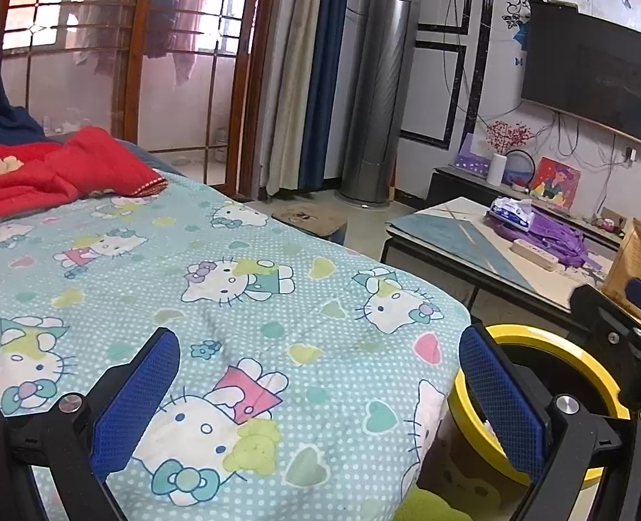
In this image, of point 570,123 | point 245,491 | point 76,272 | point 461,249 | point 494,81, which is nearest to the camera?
point 245,491

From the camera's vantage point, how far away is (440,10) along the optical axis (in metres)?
1.981

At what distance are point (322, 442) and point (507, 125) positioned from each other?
2.332 meters

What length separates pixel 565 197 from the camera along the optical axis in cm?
176.5

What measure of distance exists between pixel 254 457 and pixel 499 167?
7.107 feet

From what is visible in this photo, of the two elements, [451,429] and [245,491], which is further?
[451,429]

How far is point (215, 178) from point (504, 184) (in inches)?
76.15

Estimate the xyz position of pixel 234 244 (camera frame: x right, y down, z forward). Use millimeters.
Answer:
(-110, -20, 434)

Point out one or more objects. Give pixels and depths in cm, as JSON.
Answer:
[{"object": "Hello Kitty bedspread", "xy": [204, 275], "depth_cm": 36.0}]

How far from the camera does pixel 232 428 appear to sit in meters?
0.198

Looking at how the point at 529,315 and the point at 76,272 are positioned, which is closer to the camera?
the point at 76,272

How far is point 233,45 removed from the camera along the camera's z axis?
1828 millimetres

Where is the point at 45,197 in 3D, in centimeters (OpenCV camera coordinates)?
(-44.8, -9.4, 42.1)

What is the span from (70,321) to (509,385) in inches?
12.57

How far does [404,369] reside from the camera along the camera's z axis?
0.881 feet

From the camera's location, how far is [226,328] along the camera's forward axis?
0.287 meters

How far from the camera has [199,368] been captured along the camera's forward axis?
9.44 inches

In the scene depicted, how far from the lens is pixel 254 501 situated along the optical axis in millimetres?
155
